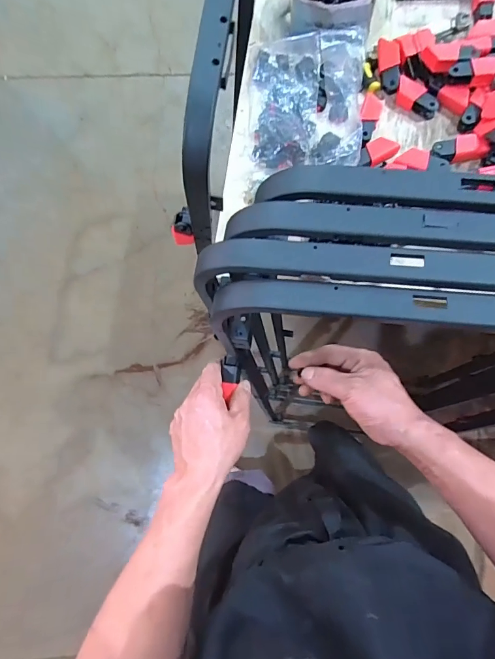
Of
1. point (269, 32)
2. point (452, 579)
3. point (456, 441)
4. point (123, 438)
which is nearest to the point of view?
point (452, 579)

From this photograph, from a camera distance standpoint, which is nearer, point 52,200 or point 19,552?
point 19,552

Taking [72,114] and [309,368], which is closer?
[309,368]

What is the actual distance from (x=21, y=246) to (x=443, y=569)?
1.769 m

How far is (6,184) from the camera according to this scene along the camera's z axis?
1628 millimetres

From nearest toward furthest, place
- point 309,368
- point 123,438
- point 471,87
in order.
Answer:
point 309,368 < point 471,87 < point 123,438

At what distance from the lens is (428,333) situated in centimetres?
135.5

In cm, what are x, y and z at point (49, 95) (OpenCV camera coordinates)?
(-81.0, -95.9, 162.3)

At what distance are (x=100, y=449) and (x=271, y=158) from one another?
1173 millimetres

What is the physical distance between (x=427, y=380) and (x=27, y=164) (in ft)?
5.745

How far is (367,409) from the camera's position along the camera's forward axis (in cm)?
43.2

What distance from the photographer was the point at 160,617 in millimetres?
350

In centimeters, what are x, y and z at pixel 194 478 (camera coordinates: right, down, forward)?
(-5.7, 15.9, 42.3)

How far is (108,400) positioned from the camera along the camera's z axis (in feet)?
4.791

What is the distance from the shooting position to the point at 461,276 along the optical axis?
13.05 inches

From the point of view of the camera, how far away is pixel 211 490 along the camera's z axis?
0.422 metres

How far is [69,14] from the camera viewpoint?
5.703 feet

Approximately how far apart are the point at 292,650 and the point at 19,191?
1.845m

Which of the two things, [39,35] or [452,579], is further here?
[39,35]

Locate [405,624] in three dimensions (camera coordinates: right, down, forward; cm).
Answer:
(10.9, 20.5, 27.5)

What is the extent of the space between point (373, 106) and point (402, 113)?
0.056 meters

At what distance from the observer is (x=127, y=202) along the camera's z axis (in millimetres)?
1561

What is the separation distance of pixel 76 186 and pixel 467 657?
178.2 cm
